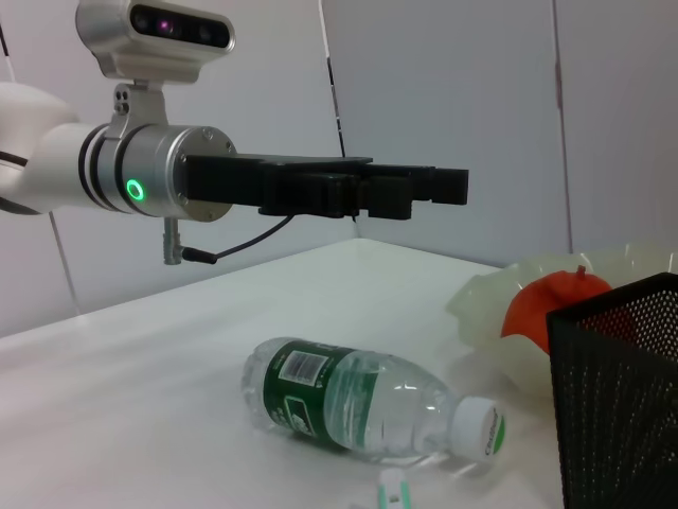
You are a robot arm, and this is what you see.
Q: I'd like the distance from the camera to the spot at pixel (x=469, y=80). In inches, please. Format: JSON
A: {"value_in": 27.0}
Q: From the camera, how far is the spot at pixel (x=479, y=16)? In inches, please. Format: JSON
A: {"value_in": 25.6}
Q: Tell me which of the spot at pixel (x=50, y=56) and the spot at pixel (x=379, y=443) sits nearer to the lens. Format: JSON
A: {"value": "spot at pixel (x=379, y=443)"}
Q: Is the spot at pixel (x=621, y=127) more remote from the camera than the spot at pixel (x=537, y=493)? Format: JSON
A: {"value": true}
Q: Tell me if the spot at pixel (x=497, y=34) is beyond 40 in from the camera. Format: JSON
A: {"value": false}
